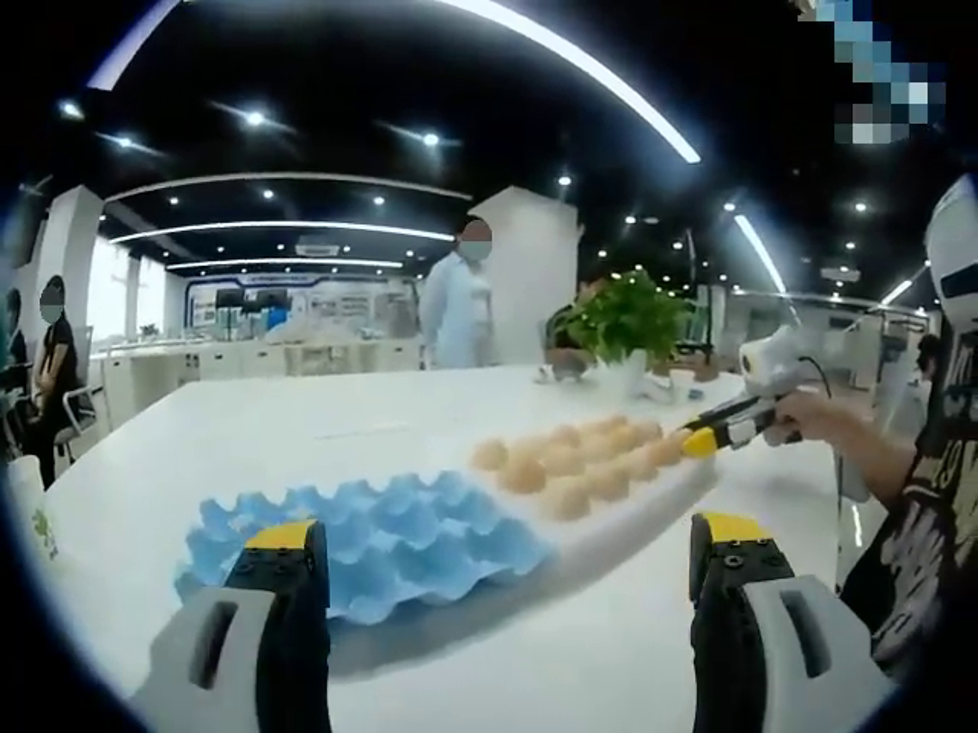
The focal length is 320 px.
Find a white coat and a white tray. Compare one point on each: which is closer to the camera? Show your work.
White coat: pixel (456, 306), depth ≈ 178.5 cm
White tray: pixel (650, 507), depth ≈ 23.3 cm
Comparison: 23.3 < 178.5
Closer to the camera: white tray
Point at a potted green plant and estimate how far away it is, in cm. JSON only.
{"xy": [627, 316], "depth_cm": 76.1}
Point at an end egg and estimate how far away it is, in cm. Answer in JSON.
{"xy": [668, 449], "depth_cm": 30.4}
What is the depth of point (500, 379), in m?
1.04
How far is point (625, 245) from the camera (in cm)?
454.2
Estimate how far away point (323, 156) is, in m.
2.63
